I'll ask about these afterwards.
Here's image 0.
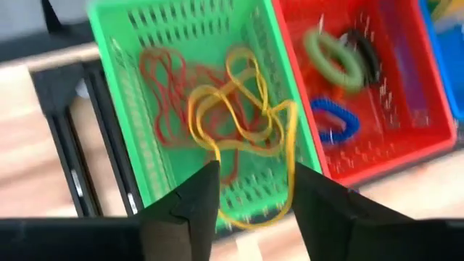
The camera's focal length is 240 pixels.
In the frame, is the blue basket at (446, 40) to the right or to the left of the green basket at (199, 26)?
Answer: Right.
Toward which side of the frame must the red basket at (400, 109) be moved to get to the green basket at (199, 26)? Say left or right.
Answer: Left.
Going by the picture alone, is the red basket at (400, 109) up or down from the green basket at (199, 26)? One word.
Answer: Down.
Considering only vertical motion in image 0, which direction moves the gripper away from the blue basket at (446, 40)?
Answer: Down.
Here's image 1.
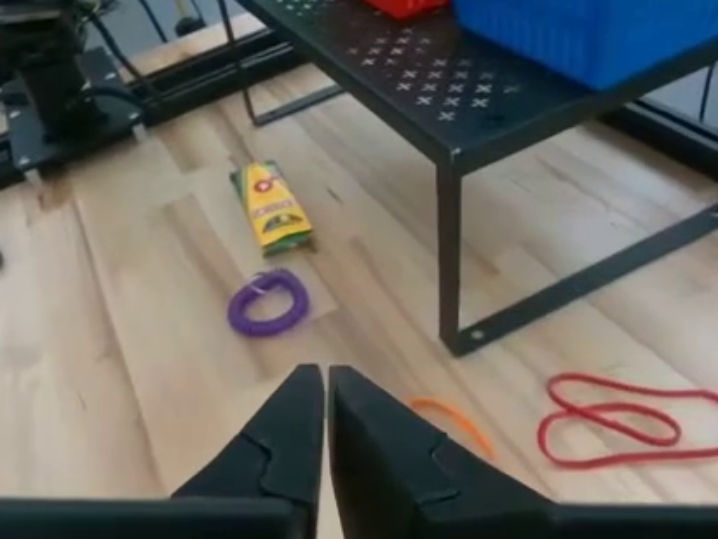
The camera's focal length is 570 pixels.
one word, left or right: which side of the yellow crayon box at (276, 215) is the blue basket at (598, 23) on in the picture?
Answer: Right.
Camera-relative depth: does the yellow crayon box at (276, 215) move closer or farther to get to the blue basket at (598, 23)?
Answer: Closer.
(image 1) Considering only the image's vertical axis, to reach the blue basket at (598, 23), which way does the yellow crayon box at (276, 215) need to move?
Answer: Up.
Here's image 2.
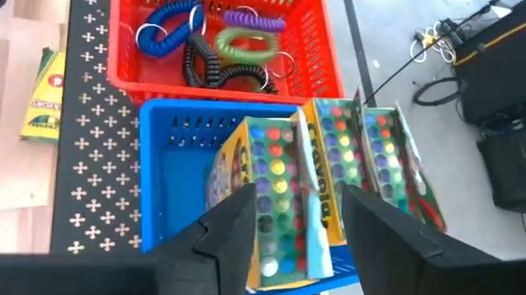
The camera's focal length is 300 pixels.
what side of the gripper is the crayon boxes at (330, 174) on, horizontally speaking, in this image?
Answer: Right.
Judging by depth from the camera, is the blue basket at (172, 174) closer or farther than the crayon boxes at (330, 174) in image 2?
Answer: Farther.
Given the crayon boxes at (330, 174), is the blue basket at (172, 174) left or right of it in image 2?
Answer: Left.
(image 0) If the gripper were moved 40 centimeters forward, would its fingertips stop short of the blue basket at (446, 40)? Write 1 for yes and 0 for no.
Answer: 0
